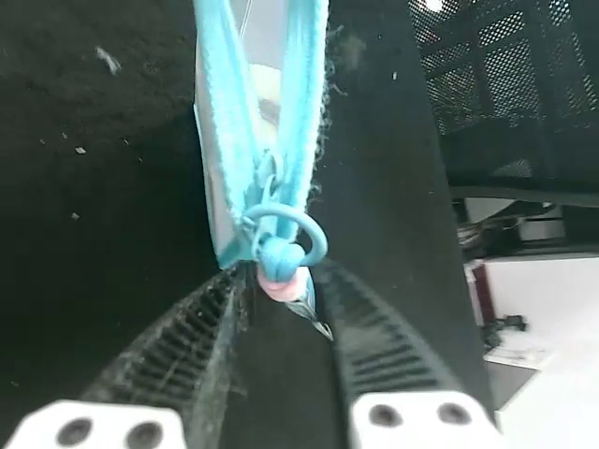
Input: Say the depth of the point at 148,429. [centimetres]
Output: 7.5 centimetres
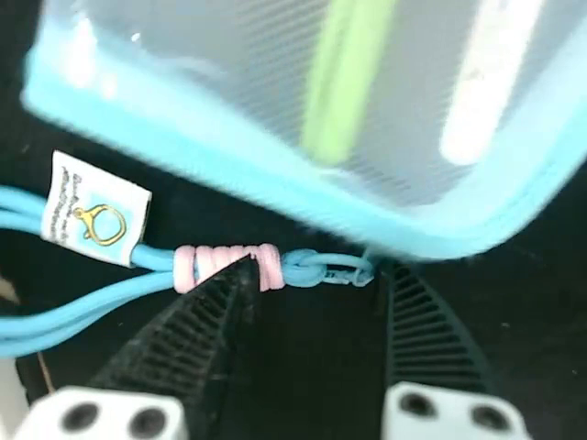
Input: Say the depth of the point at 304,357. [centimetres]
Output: 14.0 centimetres
